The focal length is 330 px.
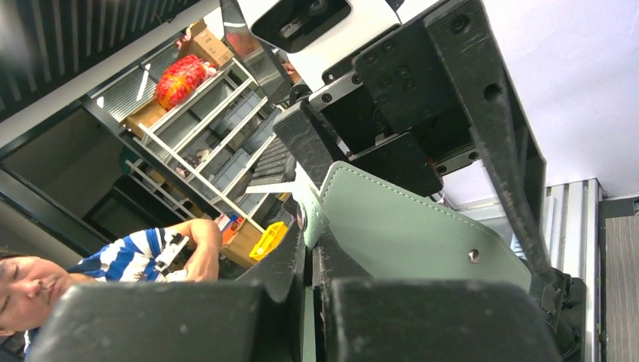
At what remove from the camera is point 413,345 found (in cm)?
3.0

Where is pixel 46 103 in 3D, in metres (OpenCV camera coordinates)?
(-2.761, -0.834, 3.306)

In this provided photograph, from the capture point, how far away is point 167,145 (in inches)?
146.43

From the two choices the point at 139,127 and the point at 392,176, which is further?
the point at 139,127

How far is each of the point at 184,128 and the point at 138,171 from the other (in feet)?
3.369

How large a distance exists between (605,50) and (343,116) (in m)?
0.482

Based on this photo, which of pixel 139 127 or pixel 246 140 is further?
pixel 246 140

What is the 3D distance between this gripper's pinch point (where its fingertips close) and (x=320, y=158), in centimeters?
3.9

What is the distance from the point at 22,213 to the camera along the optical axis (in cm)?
333.7

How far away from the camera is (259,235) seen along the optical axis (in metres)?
3.802

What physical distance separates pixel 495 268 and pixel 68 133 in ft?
15.258

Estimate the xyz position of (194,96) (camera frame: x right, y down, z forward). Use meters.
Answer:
(-1.421, -1.031, 3.802)

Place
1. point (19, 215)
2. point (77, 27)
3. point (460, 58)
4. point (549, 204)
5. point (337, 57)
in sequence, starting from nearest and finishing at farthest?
point (460, 58) < point (337, 57) < point (549, 204) < point (77, 27) < point (19, 215)

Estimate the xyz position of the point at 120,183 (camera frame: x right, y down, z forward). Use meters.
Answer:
(-2.626, -0.019, 4.370)

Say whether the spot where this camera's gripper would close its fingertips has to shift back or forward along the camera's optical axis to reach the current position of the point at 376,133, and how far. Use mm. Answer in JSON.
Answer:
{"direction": "forward", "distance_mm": 45}

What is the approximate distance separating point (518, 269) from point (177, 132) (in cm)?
413.3

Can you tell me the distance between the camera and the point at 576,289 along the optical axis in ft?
1.559

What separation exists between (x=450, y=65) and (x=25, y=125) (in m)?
4.253

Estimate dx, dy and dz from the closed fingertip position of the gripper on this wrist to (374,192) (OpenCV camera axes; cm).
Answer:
(2.9, -1.5, -0.4)

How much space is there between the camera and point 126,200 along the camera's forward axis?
435.6 centimetres

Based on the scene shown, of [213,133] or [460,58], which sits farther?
[213,133]

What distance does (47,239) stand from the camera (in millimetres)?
3384

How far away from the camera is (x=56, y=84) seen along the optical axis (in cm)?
333.9

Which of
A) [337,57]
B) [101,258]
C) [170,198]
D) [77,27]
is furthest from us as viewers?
[170,198]

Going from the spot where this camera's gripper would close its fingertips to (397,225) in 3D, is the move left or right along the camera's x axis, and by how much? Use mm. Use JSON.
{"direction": "right", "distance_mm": 40}

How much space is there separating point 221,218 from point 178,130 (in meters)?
1.154

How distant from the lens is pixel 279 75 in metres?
0.570
